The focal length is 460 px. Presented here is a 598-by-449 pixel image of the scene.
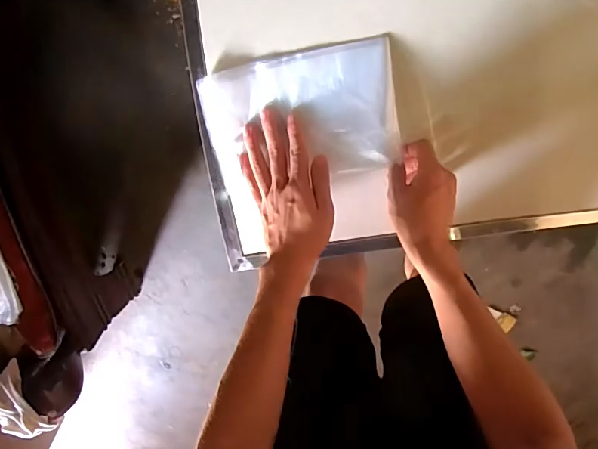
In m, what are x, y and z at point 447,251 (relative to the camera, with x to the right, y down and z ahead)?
(0.148, 0.026, 0.447)

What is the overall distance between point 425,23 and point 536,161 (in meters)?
0.225

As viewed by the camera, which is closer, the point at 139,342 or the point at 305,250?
the point at 305,250

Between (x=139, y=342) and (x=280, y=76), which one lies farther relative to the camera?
(x=139, y=342)

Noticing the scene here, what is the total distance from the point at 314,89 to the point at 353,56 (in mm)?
58

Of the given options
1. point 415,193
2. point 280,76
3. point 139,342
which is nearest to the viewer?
point 415,193

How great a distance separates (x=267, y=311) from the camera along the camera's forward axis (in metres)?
0.463

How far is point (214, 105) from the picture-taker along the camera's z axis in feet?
1.716

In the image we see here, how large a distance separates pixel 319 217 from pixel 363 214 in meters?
0.074

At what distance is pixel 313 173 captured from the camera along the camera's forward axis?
515 mm

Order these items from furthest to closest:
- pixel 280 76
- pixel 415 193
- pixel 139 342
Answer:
1. pixel 139 342
2. pixel 280 76
3. pixel 415 193

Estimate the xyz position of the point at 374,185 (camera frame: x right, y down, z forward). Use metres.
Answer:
(0.089, -0.047, 0.543)

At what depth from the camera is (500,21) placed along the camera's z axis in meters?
0.474

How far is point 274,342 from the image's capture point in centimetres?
44.5

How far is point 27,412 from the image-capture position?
795mm

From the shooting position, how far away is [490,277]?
4.033 ft

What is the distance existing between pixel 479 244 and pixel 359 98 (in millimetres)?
795

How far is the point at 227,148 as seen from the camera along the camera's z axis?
544 mm

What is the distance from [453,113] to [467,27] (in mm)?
109

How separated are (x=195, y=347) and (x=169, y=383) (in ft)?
0.597

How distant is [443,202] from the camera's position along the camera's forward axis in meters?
0.455

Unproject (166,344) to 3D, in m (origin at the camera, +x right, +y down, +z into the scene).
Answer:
(-0.426, 0.362, 1.383)
